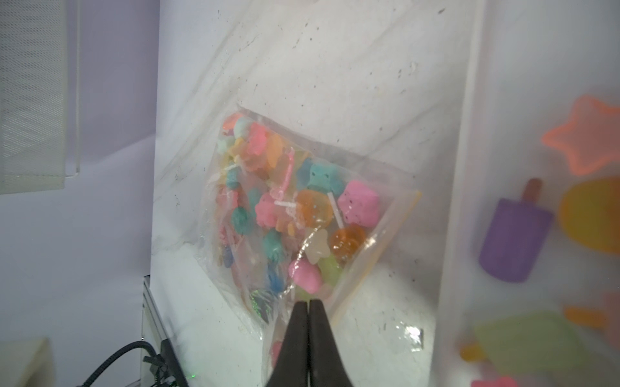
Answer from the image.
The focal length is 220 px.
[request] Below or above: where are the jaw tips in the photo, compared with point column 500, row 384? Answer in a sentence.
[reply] The jaw tips appear above point column 500, row 384 in the photo.
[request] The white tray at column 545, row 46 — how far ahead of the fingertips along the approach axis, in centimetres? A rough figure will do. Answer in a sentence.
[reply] The approach-axis offset between the TCP and the white tray at column 545, row 46 is 2 centimetres.
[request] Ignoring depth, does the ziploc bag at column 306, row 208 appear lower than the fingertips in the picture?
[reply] No.
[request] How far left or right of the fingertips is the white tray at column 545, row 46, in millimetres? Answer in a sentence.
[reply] I need to move sideways to line up with the white tray at column 545, row 46, and the move is 80 millimetres to the right.
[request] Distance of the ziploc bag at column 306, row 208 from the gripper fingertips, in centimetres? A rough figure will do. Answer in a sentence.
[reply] The straight-line distance between the gripper tips and the ziploc bag at column 306, row 208 is 6 centimetres.
